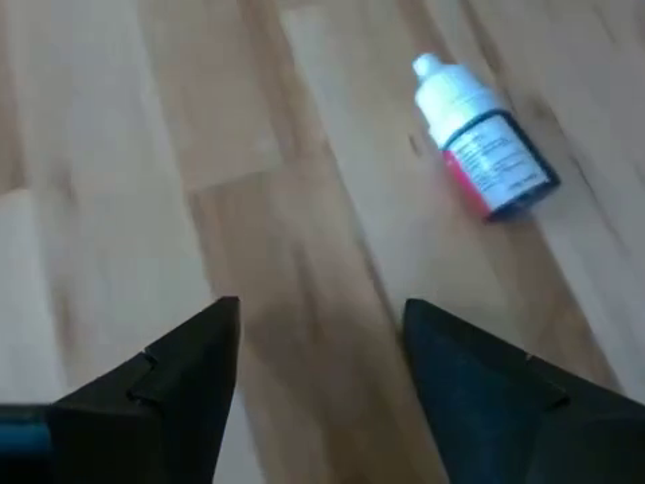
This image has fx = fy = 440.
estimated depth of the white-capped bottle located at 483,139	4.2 in
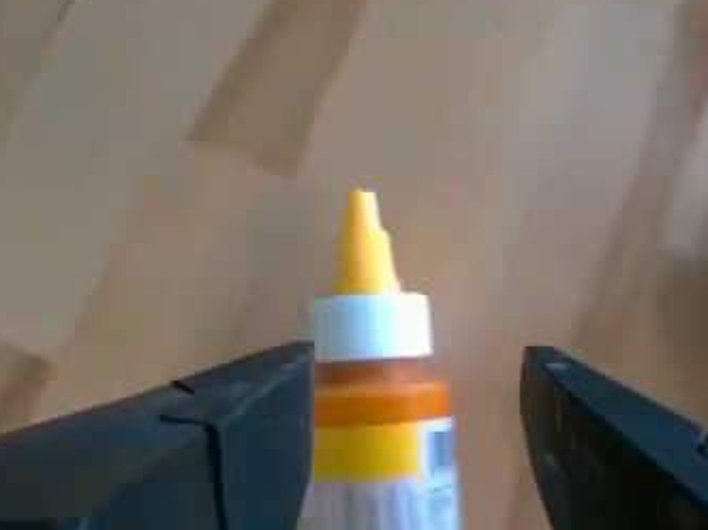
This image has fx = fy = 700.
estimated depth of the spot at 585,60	7.1 in
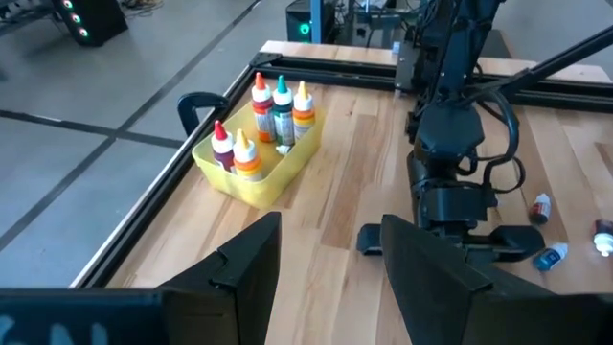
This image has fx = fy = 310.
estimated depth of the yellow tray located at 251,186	15.8 in
